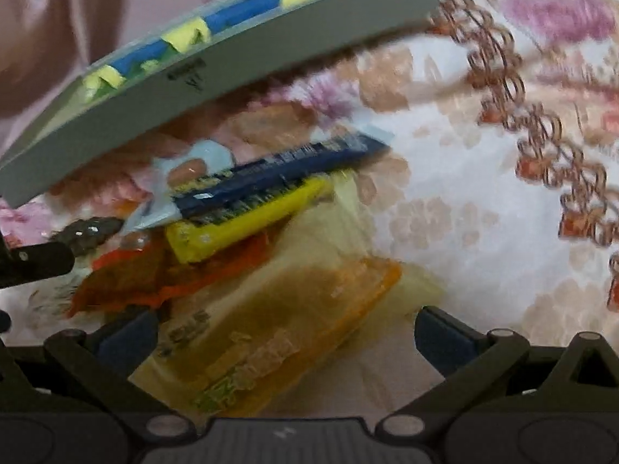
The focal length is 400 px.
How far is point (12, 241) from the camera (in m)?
0.32
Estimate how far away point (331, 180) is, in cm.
23.8
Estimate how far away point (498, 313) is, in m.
0.16
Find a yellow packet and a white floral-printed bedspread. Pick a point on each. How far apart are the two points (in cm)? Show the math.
Yellow packet: pixel (196, 238), depth ≈ 21.1 cm
White floral-printed bedspread: pixel (549, 174), depth ≈ 19.7 cm
Difference across the image ≈ 20.4 cm
Depth difference = 21.1 - 19.7 = 1.4 cm
Total distance = √(difference across the image² + depth difference²) = √(20.4² + 1.4²) = 20.4 cm
